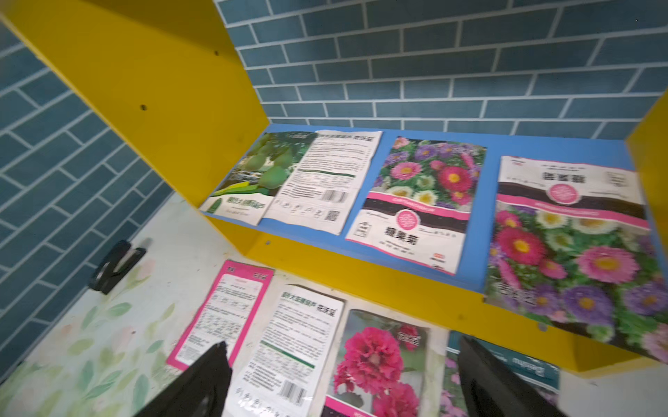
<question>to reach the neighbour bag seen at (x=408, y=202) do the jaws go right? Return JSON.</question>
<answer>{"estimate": true}</answer>
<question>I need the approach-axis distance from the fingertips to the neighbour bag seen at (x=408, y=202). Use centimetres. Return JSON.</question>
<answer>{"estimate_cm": 18.3}</answer>
